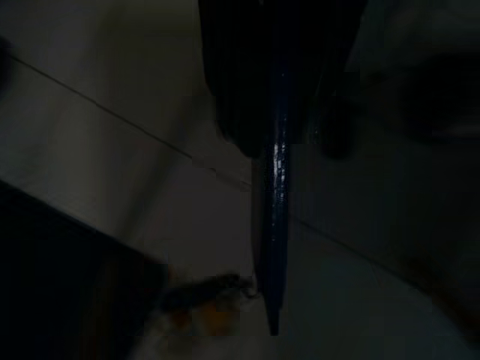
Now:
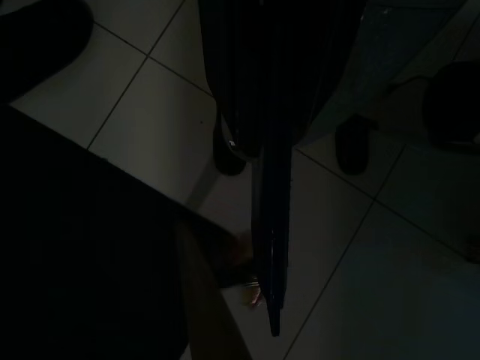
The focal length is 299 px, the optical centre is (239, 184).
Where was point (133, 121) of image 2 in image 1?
[62, 157]
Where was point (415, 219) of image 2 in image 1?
[356, 247]
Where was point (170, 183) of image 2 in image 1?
[102, 217]
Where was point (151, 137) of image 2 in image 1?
[81, 172]
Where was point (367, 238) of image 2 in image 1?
[305, 267]
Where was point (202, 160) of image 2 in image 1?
[133, 194]
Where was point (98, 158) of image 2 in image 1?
[30, 195]
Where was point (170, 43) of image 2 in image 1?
[95, 76]
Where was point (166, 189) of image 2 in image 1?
[99, 223]
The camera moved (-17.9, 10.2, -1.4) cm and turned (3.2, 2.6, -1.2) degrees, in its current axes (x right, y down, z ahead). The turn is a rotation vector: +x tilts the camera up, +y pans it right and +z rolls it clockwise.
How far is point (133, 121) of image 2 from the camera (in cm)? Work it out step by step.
Same point in image 1: (62, 157)
Lens distortion: small
Corrected for the turn = (62, 157) rotated by (-3.2, -2.6, 1.2) degrees = (44, 169)
Parallax in x = 44 - 133 = -89 px
Pixels from centre = 44 - 239 = -195 px
Depth = (focal length * move right - pixels from centre * move ahead) / parallax = (299 * (-17.9) - (-195) * (-1.4)) / (-89) = (-5352.1 - 273) / (-89) = -5625.1 / (-89) = 63.2 cm
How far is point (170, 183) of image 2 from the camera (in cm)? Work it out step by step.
Same point in image 1: (102, 217)
Lens distortion: small
Corrected for the turn = (102, 217) rotated by (-3.2, -2.6, 1.2) degrees = (83, 232)
Parallax in x = 83 - 170 = -87 px
Pixels from centre = 83 - 239 = -156 px
Depth = (focal length * move right - pixels from centre * move ahead) / parallax = (299 * (-17.9) - (-156) * (-1.4)) / (-87) = (-5352.1 - 218.4) / (-87) = -5570.5 / (-87) = 64.0 cm
